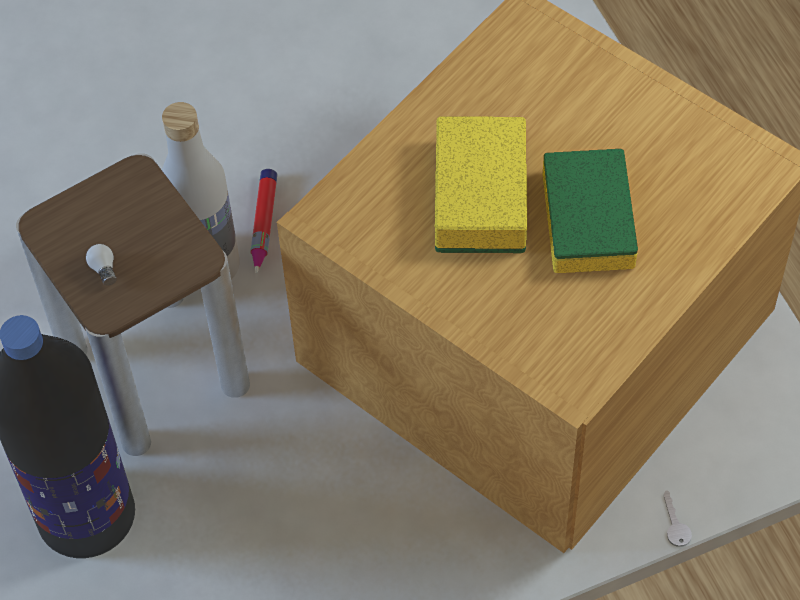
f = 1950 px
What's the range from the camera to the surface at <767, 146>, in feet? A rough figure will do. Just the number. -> 5
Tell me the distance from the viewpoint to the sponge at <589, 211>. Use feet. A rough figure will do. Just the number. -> 5
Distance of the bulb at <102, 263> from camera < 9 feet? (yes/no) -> yes
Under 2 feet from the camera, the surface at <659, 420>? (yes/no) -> no
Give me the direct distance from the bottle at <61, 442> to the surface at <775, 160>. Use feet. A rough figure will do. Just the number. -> 2
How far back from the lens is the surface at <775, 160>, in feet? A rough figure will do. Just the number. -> 5
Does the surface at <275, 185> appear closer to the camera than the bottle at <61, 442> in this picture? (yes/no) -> no
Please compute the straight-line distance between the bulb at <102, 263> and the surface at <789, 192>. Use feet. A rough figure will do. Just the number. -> 2
